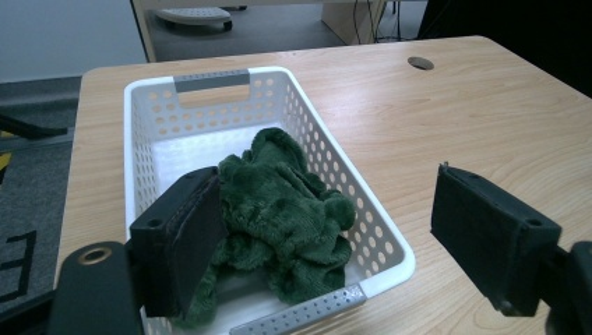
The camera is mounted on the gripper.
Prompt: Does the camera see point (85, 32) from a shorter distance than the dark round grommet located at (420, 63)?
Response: no

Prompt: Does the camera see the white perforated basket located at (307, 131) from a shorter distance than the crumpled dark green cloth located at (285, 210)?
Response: no

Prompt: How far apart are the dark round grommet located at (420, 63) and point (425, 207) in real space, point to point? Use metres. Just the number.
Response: 0.342

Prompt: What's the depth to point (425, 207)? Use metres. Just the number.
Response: 0.323

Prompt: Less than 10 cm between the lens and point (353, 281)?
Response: no

